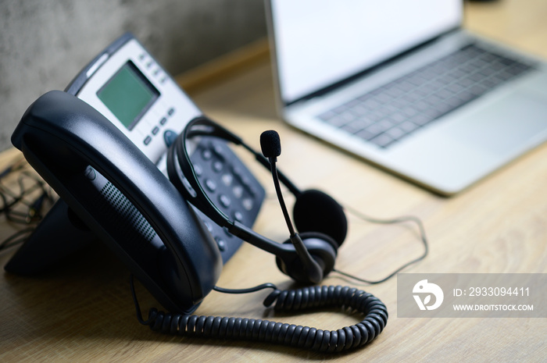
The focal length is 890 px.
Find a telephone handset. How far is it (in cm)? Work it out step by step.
Pixel: (132, 177)
Edge pixels: (69, 86), (207, 292)
Size in the image = sqrt((207 - 69)^2 + (292 - 86)^2) = 248 px
Physical size: about 18.7 cm
Distance from the camera = focal length * physical size / size in the image = 890 * 18.7 / 248 = 67.1 cm
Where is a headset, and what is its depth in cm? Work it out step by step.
Pixel: (306, 209)
Edge pixels: (176, 139), (334, 256)
Size in the image = sqrt((334 - 176)^2 + (256 - 139)^2) = 197 px
Physical size: about 15.4 cm
Distance from the camera = focal length * physical size / size in the image = 890 * 15.4 / 197 = 69.6 cm
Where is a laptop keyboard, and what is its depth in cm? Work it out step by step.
Pixel: (423, 94)
Edge pixels: (337, 127), (528, 65)
Size in the image = sqrt((528 - 337)^2 + (127 - 65)^2) = 201 px
Physical size: about 21.4 cm
Distance from the camera = focal length * physical size / size in the image = 890 * 21.4 / 201 = 94.8 cm
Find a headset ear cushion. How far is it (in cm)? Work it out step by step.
Pixel: (319, 215)
Edge pixels: (296, 199), (347, 233)
Size in the image = sqrt((347 - 296)^2 + (233 - 199)^2) = 61 px
Physical size: about 5.1 cm
Distance from the camera = focal length * physical size / size in the image = 890 * 5.1 / 61 = 74.4 cm
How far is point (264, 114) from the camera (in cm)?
98.3
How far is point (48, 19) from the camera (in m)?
0.896
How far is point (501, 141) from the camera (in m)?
0.867
